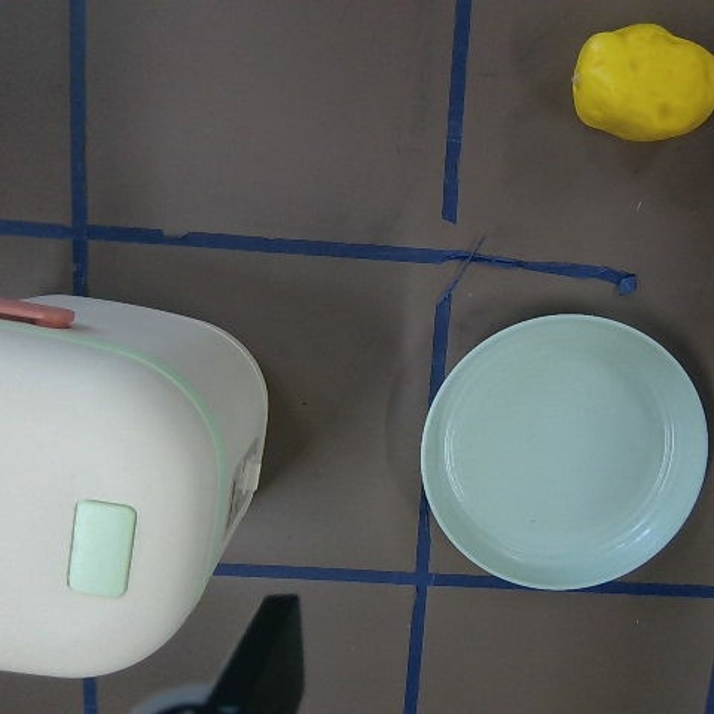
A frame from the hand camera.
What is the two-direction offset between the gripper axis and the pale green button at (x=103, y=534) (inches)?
left 6.7 inches, then down 1.3 inches
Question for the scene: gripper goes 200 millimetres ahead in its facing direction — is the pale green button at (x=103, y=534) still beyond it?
no
